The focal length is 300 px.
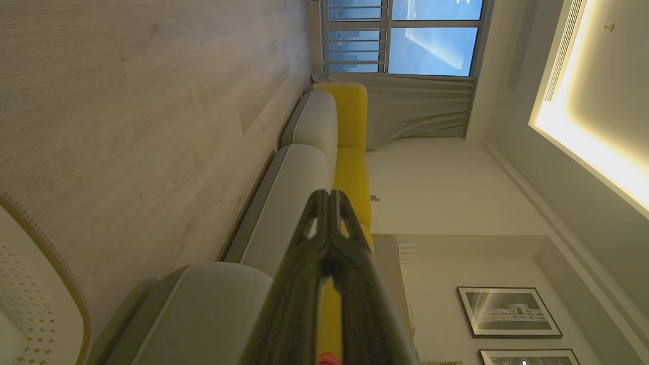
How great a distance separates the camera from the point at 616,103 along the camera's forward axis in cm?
237.6

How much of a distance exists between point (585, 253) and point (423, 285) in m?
1.366

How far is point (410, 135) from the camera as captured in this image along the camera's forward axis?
404.3 cm

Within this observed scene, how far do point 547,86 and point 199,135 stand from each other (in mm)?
3463

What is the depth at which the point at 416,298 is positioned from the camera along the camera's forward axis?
237.5cm

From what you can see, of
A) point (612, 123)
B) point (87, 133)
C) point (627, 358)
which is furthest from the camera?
point (612, 123)

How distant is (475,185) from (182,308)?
126.95 inches

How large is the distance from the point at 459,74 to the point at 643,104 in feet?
6.940

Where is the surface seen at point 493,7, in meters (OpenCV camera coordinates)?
(1.992, -2.062, 3.303)

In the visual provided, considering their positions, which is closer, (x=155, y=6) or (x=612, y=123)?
(x=155, y=6)

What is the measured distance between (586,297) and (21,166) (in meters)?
3.042

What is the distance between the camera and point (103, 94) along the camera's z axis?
24.08 inches

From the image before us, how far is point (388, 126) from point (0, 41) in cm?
373.0

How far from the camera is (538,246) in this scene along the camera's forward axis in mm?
2616

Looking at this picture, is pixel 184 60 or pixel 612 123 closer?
pixel 184 60

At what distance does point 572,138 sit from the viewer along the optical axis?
9.039ft

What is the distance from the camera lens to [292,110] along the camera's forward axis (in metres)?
2.611

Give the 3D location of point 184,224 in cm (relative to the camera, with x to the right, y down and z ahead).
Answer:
(-43.2, 12.9, 94.8)

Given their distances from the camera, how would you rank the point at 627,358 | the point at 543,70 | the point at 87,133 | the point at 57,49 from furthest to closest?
the point at 543,70 > the point at 627,358 > the point at 87,133 > the point at 57,49

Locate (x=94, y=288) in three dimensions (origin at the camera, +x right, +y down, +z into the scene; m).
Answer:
(-0.460, 0.211, 0.615)

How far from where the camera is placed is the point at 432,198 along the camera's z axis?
3.002m

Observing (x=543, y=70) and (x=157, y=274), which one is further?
(x=543, y=70)

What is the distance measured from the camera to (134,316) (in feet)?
2.148
